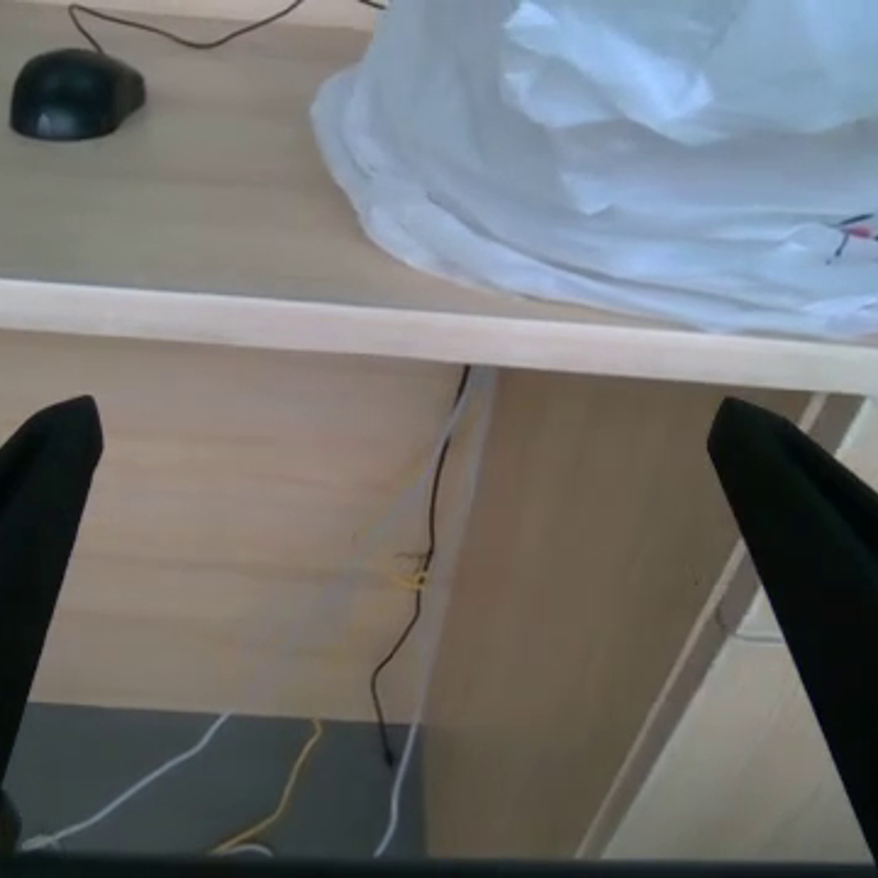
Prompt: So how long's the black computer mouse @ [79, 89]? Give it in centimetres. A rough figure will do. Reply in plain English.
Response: 7 cm or so.

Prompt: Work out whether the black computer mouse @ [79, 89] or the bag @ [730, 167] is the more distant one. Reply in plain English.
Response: That would be the black computer mouse.

